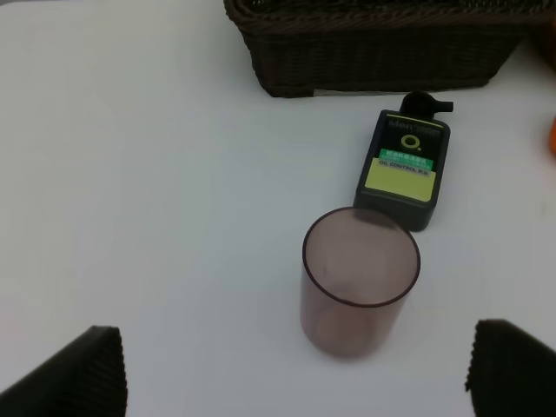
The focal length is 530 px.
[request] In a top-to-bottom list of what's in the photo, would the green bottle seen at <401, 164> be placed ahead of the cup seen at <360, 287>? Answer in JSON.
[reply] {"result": "yes"}
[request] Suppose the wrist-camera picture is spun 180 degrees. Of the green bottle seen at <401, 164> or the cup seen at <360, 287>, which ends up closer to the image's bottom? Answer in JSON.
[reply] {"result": "the green bottle"}
